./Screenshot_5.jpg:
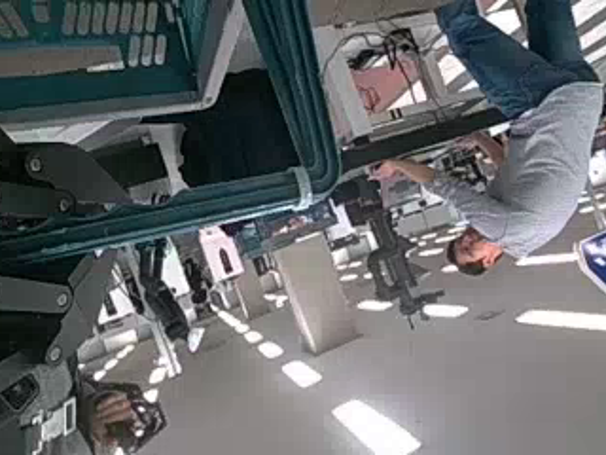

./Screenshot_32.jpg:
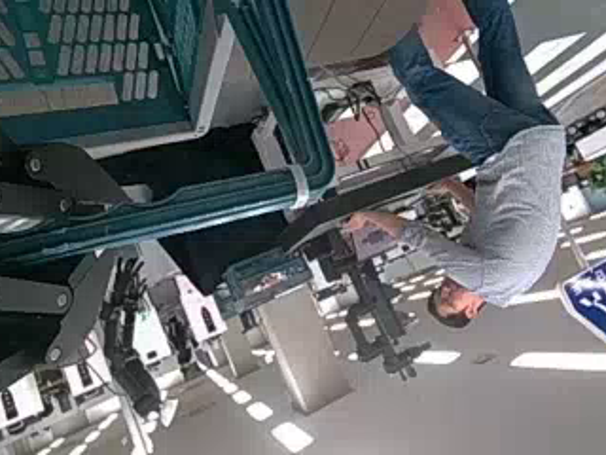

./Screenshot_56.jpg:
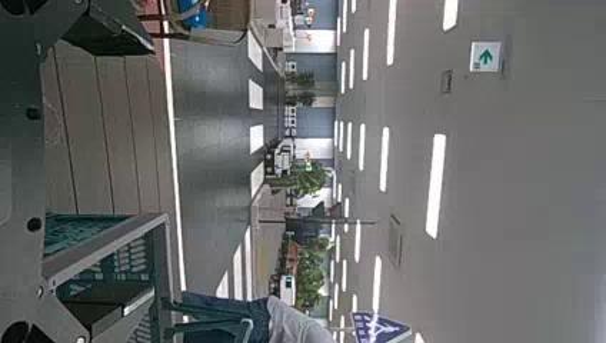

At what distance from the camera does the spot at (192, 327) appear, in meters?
0.44 meters
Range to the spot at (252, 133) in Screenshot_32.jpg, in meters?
2.43 meters
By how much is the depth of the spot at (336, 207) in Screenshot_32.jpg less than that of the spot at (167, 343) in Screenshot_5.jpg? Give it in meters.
0.80 meters
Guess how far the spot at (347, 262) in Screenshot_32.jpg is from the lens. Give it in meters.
2.09 meters
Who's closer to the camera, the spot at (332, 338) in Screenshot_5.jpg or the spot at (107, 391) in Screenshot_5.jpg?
The spot at (107, 391) in Screenshot_5.jpg
